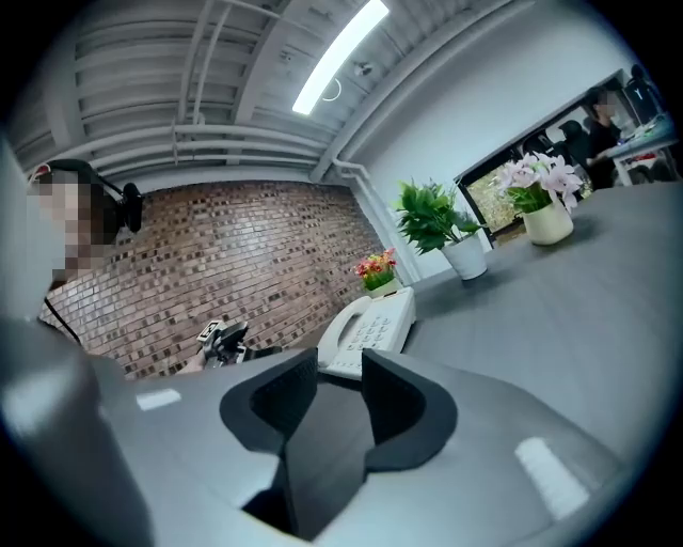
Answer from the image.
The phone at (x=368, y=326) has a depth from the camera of 30.7 centimeters.
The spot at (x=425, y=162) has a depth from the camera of 175.0 centimeters.
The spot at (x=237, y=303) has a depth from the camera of 112.4 centimeters.
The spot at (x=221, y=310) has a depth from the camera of 103.3 centimeters.
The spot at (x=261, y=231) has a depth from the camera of 147.4 centimeters.
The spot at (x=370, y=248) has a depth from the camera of 239.6 centimeters.
